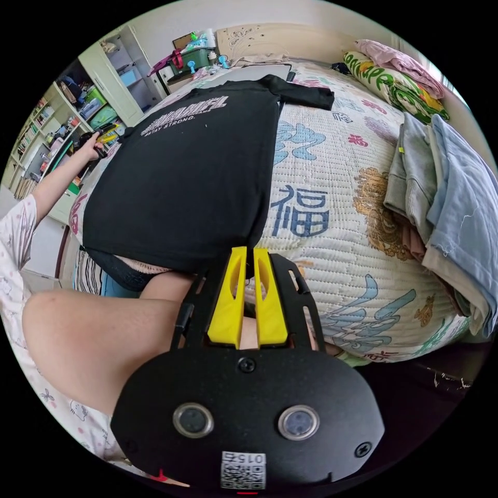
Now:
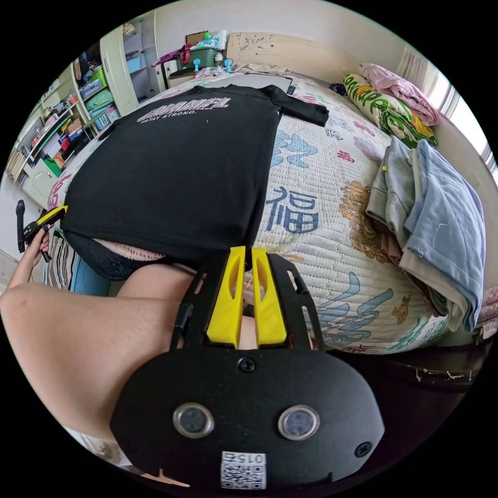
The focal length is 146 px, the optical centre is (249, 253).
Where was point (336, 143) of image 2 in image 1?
[346, 126]
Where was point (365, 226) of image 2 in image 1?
[384, 220]
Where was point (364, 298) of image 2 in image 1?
[383, 302]
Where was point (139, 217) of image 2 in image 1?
[151, 234]
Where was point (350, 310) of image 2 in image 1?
[367, 316]
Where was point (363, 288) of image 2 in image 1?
[382, 291]
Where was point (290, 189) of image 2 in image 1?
[297, 186]
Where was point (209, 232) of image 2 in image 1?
[214, 244]
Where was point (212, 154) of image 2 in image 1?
[213, 162]
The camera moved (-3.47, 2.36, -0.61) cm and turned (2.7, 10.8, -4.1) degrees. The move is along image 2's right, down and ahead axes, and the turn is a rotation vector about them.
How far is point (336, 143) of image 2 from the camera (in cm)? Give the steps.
Same point in image 1: (346, 126)
Lens distortion: too large to triangulate
Estimated depth ≈ 36.9 cm
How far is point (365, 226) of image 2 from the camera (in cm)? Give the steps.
Same point in image 1: (384, 220)
Lens distortion: too large to triangulate
Estimated depth ≈ 25.7 cm
